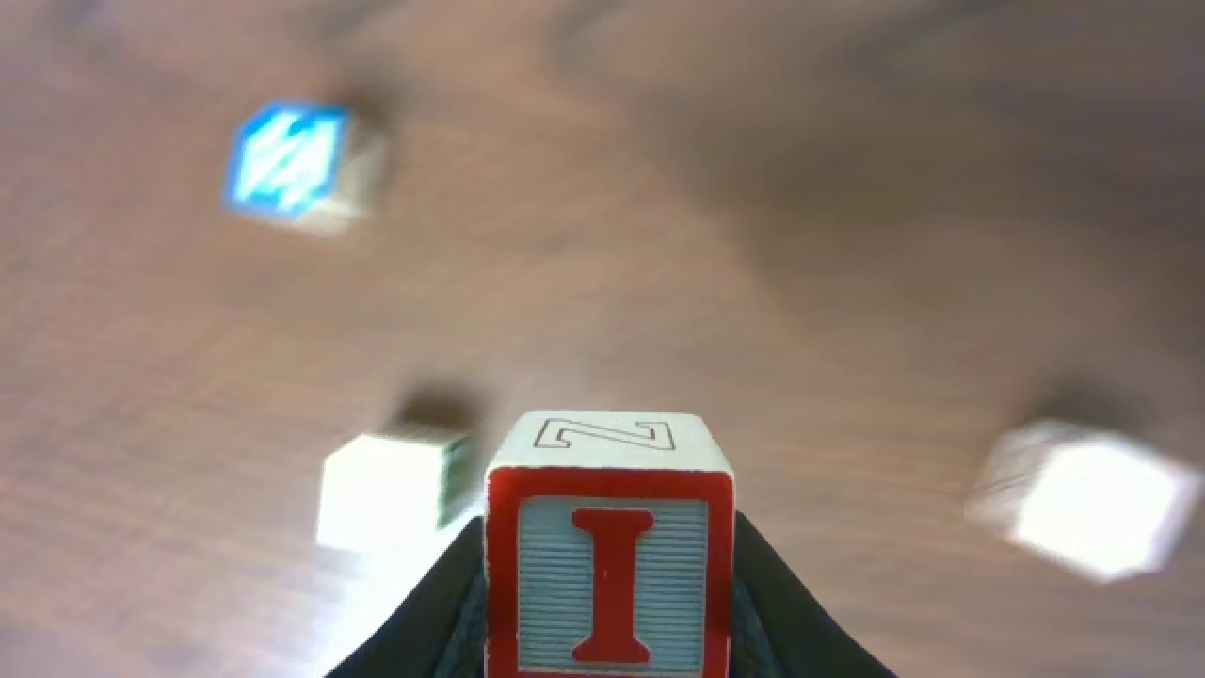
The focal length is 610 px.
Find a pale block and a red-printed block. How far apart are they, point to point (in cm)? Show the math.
Pale block: at (1085, 498), depth ≈ 16.8 cm
Red-printed block: at (609, 481), depth ≈ 7.3 cm
Difference across the image ≈ 13.7 cm
Depth difference = 16.8 − 7.3 = 9.5 cm
Distance = √(difference across the image² + depth difference²) = √(13.7² + 9.5²) = 16.7 cm
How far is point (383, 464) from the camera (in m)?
0.192
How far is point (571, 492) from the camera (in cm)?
7.3
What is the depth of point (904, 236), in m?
0.202
